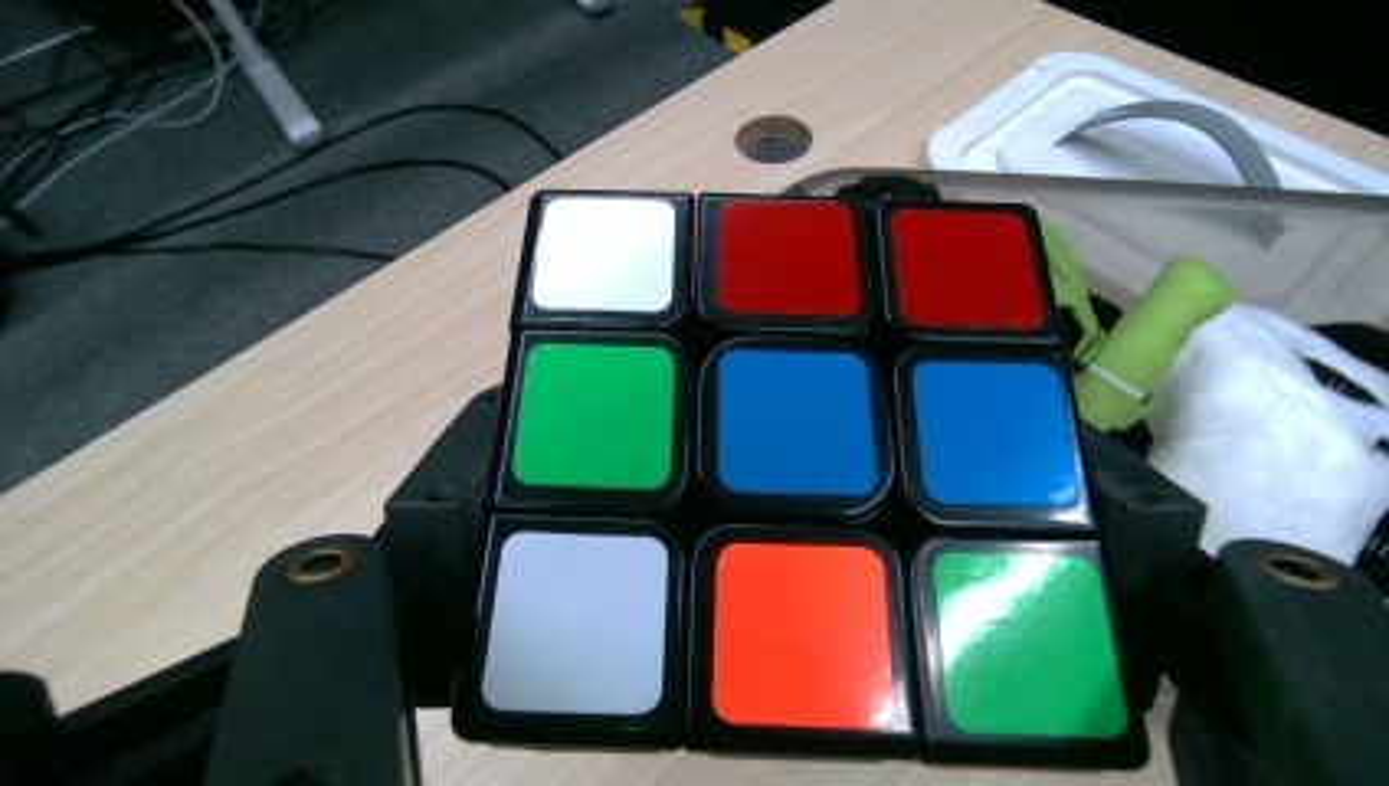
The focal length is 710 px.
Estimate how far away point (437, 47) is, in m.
1.728
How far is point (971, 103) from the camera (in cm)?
47.1
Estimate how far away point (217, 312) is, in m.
1.291
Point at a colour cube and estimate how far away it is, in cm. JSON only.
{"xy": [794, 571], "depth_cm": 7.0}
